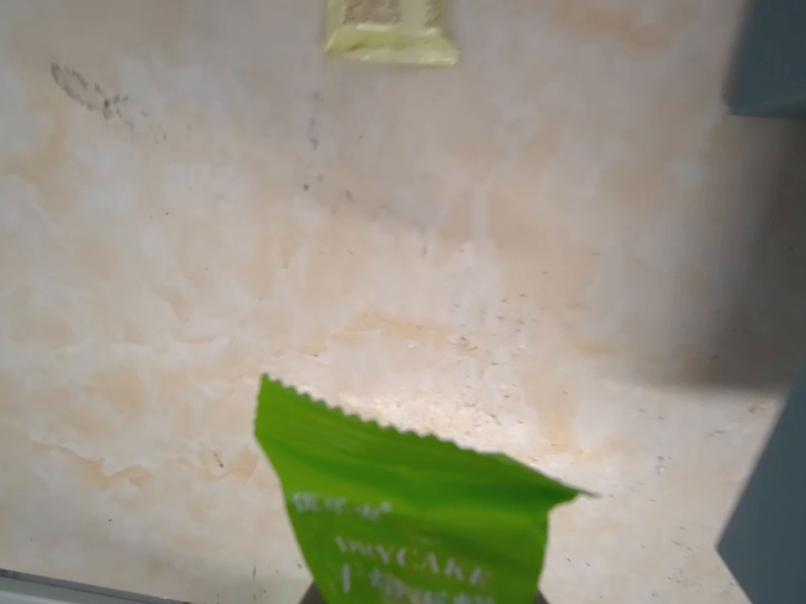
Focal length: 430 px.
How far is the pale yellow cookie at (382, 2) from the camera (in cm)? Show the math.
Actual size ≈ 4.4 cm
Edge pixels: (326, 2), (442, 2)
Size in the image = 442 − 326 = 116 px
Depth = focal length × actual size / size in the image = 430 × 4.4 / 116 = 16.3 cm
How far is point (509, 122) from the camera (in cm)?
18.5
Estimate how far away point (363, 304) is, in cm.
21.1
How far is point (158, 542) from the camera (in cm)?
25.9
